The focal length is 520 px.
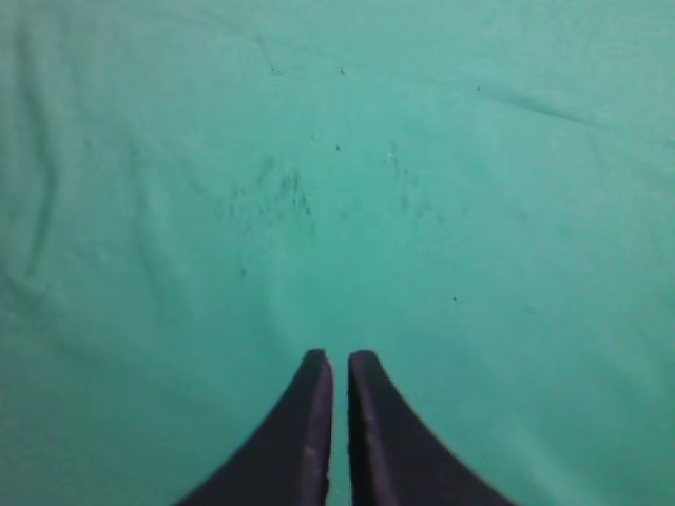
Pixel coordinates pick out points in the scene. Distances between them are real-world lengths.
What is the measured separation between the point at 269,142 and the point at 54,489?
8.80 inches

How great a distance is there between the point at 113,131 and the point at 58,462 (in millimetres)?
194

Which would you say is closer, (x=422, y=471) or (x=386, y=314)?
(x=422, y=471)

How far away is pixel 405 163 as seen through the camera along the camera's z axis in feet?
1.024

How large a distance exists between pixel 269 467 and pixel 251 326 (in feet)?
0.730

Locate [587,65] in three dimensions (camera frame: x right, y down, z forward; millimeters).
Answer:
(154, -105, 323)

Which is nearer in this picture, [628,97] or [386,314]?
[386,314]

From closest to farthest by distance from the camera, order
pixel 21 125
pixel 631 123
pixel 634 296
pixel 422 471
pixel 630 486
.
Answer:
pixel 422 471
pixel 630 486
pixel 634 296
pixel 631 123
pixel 21 125

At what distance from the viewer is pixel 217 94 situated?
334 mm

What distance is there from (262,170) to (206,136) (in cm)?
4.3

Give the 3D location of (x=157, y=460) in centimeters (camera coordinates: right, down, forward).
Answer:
(-9.5, 11.8, 27.4)

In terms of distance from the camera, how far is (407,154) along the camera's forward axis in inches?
12.35

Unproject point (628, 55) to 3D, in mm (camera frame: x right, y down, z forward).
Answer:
(178, -111, 324)

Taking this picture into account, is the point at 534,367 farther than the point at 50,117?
No

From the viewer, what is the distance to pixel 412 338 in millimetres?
283

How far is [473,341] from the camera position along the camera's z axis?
0.281 metres

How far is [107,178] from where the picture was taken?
321 mm

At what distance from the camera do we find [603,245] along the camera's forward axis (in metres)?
0.292

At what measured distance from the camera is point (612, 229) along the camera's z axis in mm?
294

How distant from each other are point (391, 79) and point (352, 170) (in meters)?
0.066

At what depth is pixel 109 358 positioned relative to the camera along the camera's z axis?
0.290m

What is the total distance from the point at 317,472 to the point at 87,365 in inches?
10.13

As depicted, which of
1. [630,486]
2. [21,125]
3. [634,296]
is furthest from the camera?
[21,125]
